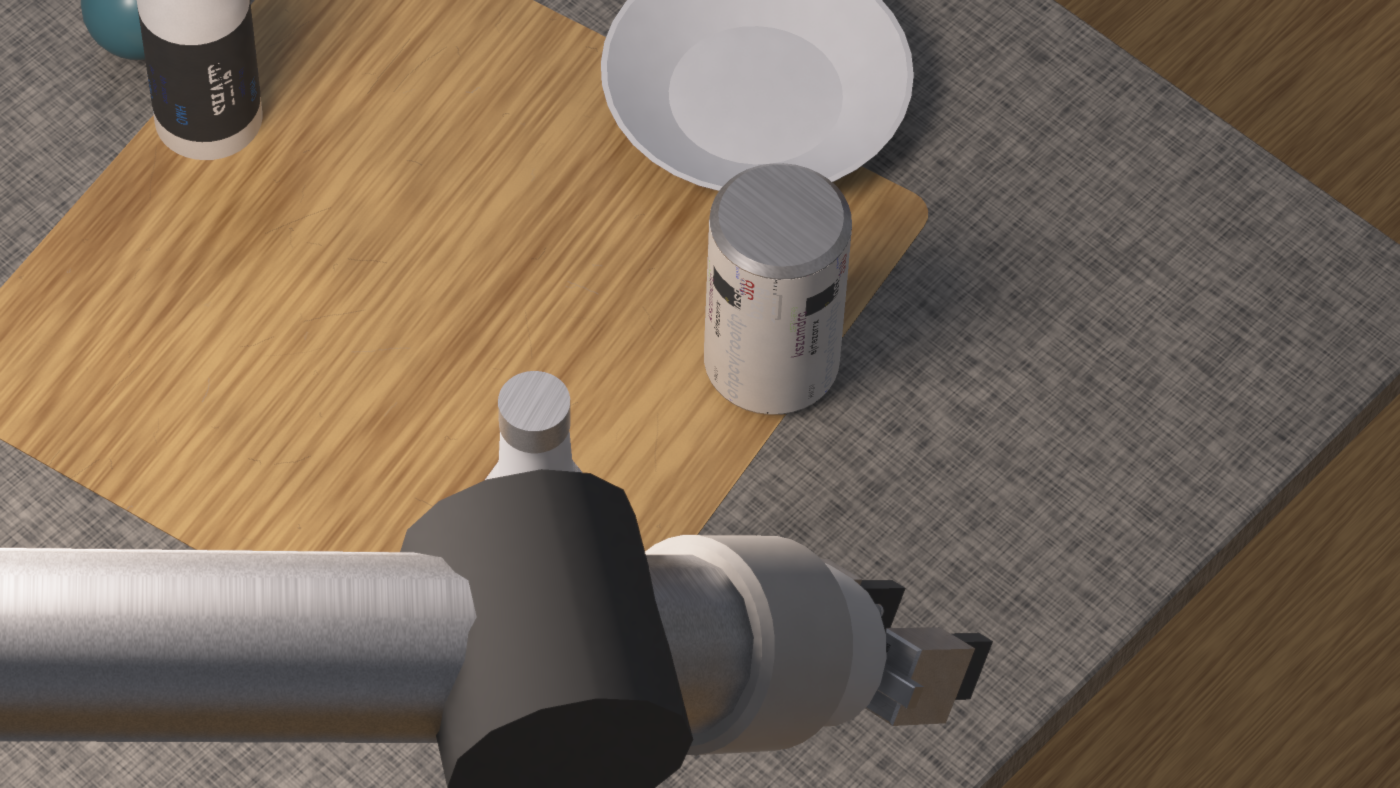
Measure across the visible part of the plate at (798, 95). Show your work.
Actual span ~ 15.3 cm
Opposite edges: (605, 95), (910, 95)
Span in pixels = 910 - 605 = 305 px
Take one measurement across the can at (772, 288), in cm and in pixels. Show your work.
Actual span ~ 6.4 cm
Opposite edges: (707, 285), (845, 292)
Span in pixels = sqrt((845 - 707)**2 + (292 - 285)**2) = 138 px
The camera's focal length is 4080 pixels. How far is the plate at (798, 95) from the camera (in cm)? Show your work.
Distance = focal length * actual span / span in pixels = 4080 * 15.3 / 305 = 204.7 cm
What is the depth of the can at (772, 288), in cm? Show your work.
Distance = focal length * actual span / span in pixels = 4080 * 6.4 / 138 = 189.2 cm
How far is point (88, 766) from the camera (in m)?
1.857
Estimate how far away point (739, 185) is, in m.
1.894
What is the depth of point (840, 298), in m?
1.915
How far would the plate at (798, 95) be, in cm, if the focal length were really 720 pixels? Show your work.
Distance = focal length * actual span / span in pixels = 720 * 15.3 / 305 = 36.1 cm
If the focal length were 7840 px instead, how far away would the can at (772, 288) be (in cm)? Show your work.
Distance = focal length * actual span / span in pixels = 7840 * 6.4 / 138 = 363.6 cm
